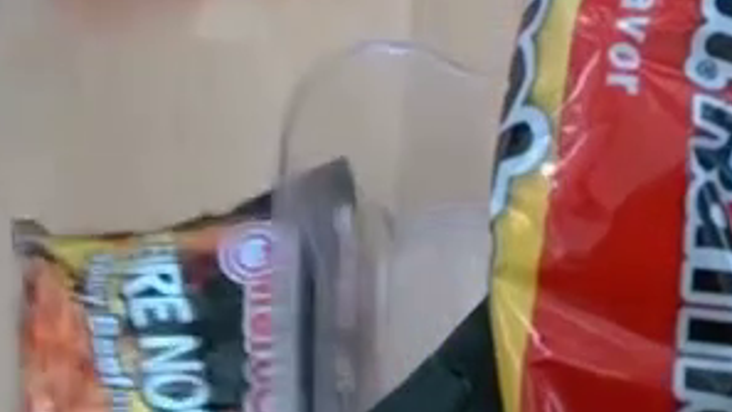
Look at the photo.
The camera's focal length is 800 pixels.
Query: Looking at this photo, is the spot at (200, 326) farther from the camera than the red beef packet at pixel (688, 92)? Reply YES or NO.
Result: YES
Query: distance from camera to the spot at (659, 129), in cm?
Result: The camera sees the spot at (659, 129) at a depth of 6.8 centimetres.
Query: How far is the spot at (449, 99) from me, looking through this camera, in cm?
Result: The camera sees the spot at (449, 99) at a depth of 33.5 centimetres.
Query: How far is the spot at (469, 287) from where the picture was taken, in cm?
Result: Looking through the camera, the spot at (469, 287) is about 30.3 centimetres away.
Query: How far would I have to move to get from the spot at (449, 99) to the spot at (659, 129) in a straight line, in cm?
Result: The real-world distance between the spot at (449, 99) and the spot at (659, 129) is approximately 27.1 centimetres.
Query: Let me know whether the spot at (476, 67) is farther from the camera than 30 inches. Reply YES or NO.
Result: NO
